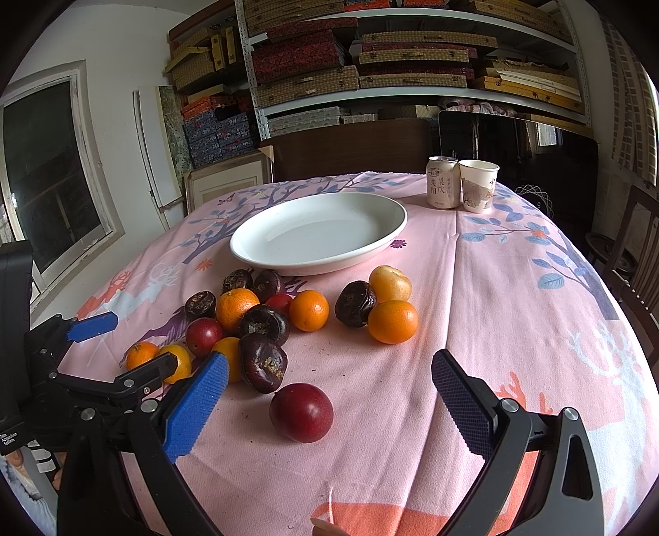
Out of the spot at (505, 175) and the spot at (444, 306), which one is the farther away?
The spot at (505, 175), it's more distant.

What distance is the spot at (301, 89) from the camera at?
Somewhere near 100.8 centimeters.

Can you measure the spot at (235, 209) to the spot at (313, 226)?
They're about 29.6 centimeters apart.

whats closer to the camera the spot at (313, 226) or the spot at (209, 323)
Looks like the spot at (209, 323).

